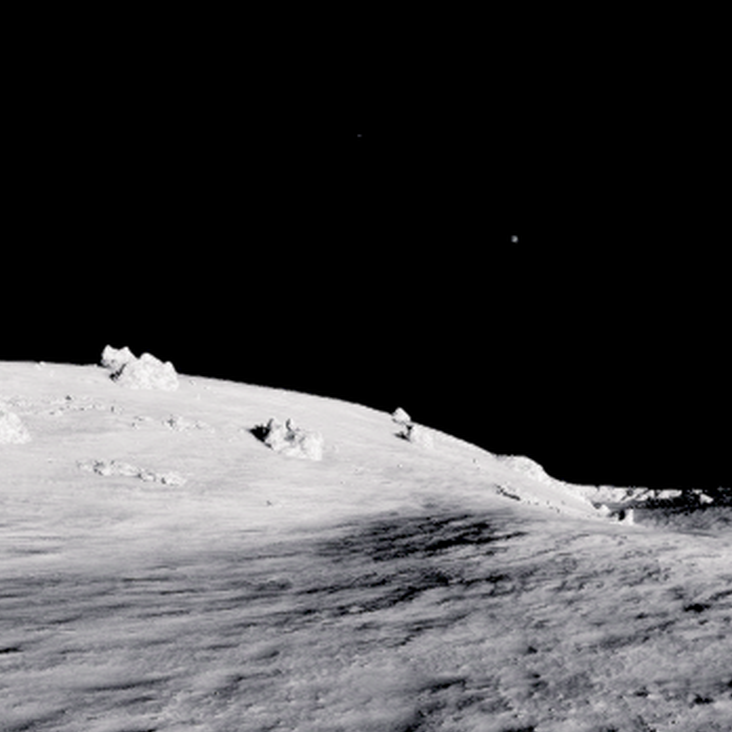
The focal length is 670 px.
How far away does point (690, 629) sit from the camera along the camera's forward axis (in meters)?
11.0

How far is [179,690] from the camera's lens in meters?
8.31

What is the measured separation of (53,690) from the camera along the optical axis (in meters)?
8.26

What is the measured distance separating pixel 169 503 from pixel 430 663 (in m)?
32.0

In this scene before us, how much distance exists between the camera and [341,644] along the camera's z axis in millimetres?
10713

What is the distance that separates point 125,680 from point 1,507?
27.8 meters

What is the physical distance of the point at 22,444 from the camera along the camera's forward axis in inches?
1847

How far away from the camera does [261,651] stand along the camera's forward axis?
10442 mm

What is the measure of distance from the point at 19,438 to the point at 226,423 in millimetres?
21938

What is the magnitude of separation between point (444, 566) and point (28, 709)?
14139mm

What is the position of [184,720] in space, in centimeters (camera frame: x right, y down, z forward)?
(-207, 406, 723)

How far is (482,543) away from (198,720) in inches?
761

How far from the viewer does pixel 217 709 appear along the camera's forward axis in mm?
7600

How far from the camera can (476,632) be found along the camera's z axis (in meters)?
11.4

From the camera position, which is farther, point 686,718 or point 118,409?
point 118,409

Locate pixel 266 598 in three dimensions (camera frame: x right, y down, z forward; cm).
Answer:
(-236, 561, 1547)

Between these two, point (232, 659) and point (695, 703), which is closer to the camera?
point (695, 703)

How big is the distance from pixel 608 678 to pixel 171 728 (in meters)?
5.66

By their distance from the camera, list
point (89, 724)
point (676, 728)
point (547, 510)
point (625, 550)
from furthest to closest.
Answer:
1. point (547, 510)
2. point (625, 550)
3. point (89, 724)
4. point (676, 728)

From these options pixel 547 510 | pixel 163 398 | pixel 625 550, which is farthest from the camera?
pixel 163 398

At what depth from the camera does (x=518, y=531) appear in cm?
2919

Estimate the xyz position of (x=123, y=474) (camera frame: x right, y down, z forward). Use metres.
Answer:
(-15.49, 7.35, 43.68)

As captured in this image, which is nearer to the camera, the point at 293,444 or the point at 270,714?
the point at 270,714
